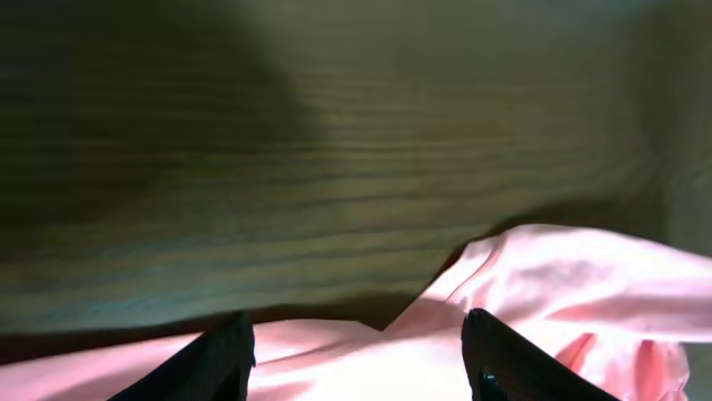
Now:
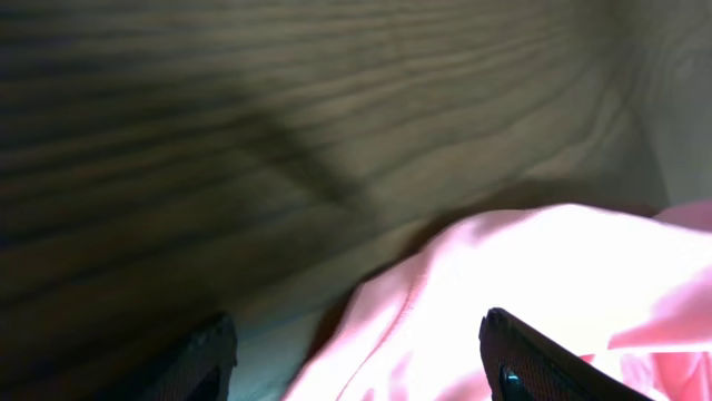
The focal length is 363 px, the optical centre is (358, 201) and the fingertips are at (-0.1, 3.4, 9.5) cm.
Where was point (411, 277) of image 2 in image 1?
[494, 246]
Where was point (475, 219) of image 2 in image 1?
[532, 225]
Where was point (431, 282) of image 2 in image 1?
[503, 254]
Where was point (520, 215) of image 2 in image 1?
[563, 229]
